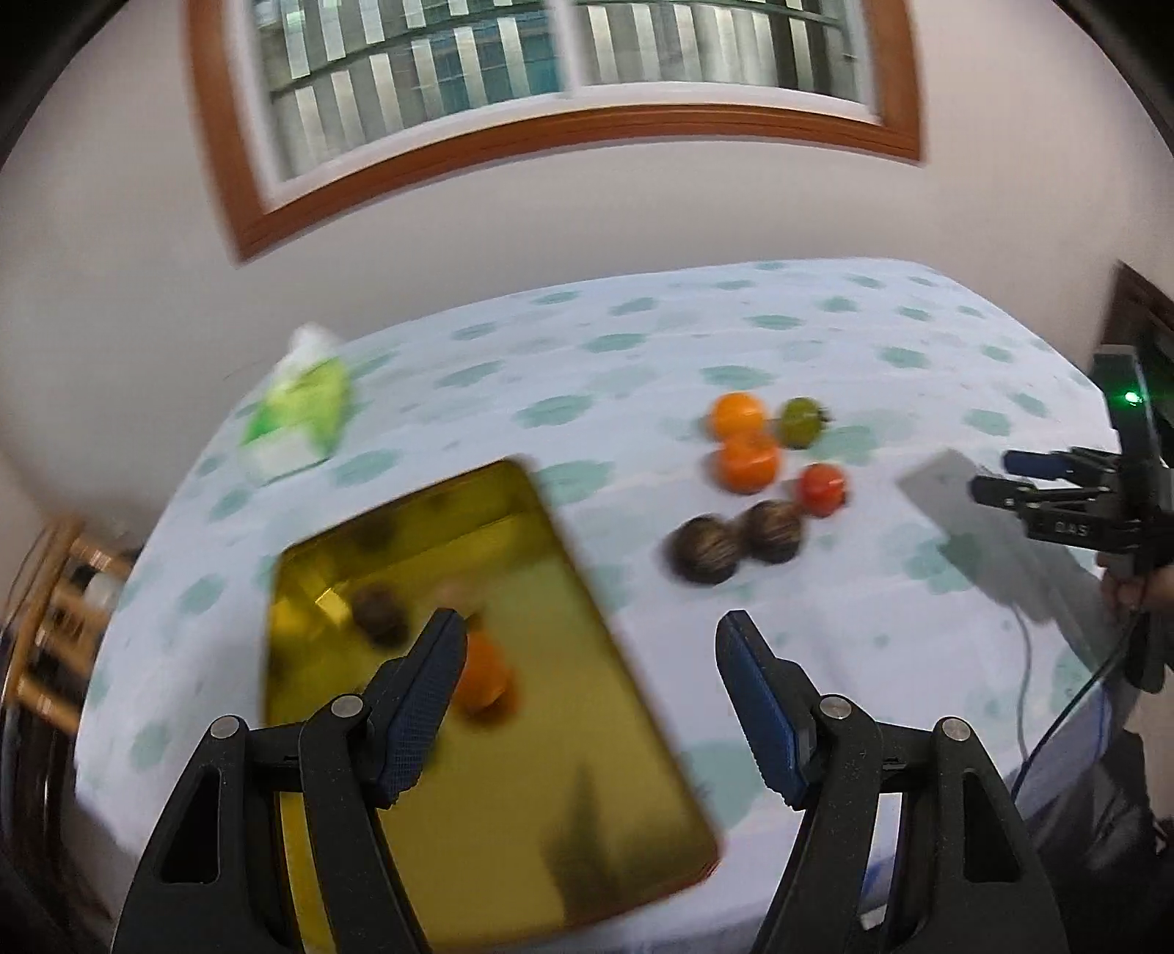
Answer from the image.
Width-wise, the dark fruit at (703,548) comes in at 4.0 centimeters.
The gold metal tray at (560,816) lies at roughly 16.2 centimeters from the camera.
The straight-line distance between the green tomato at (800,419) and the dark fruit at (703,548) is 13.4 centimeters.
